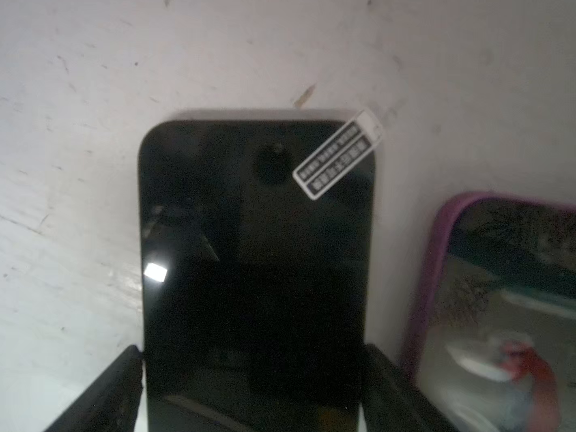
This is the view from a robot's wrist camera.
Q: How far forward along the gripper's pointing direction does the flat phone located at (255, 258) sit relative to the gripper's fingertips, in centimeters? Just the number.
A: 0.7
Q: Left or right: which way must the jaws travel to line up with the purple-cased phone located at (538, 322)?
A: right
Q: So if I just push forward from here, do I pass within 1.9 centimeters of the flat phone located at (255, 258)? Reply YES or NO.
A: NO
